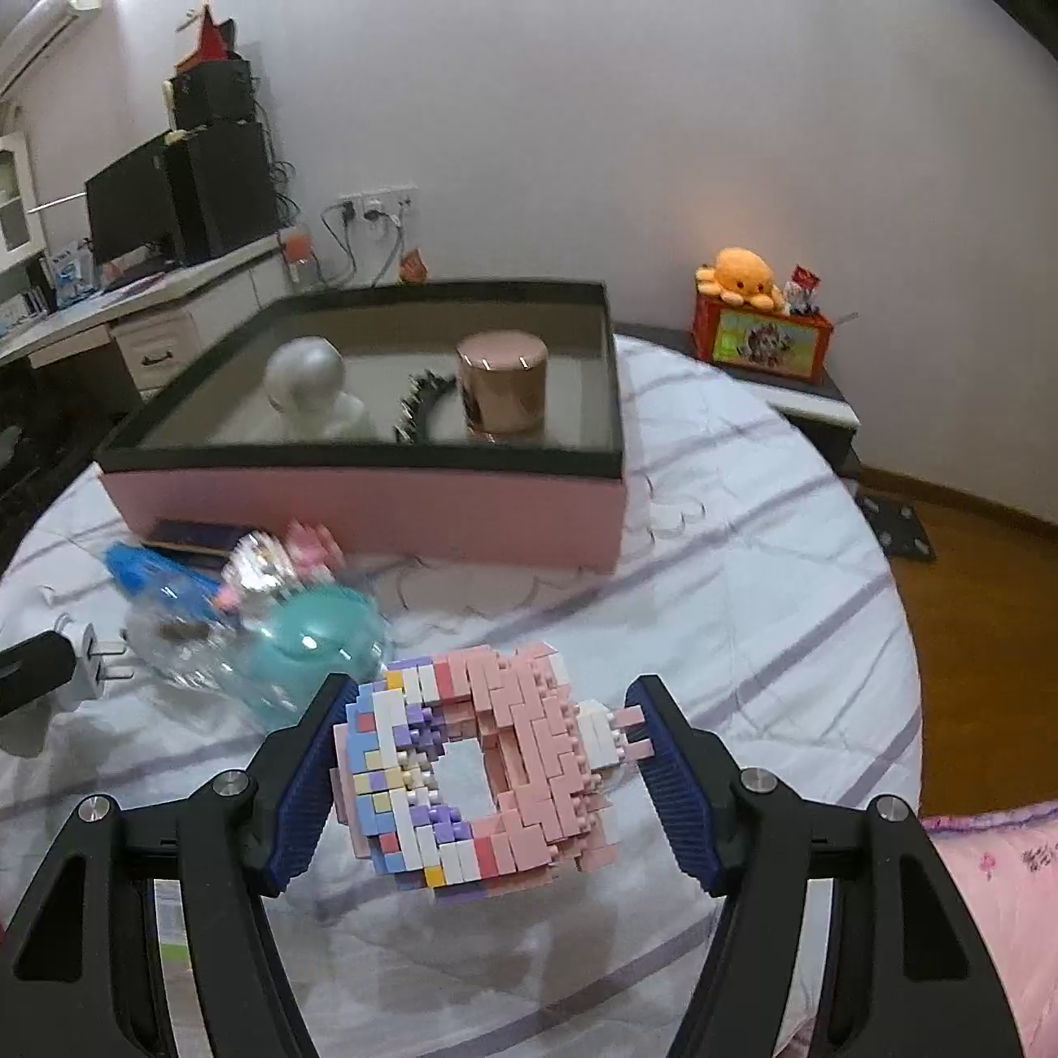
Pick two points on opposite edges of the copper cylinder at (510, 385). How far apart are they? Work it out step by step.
Real size ≈ 4.4 cm
Endpoints: (459, 385), (545, 385)
Size in pixels = 545 − 459 = 86 px
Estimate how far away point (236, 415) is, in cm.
33.3
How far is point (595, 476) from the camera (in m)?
0.180
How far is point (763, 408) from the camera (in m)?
0.299
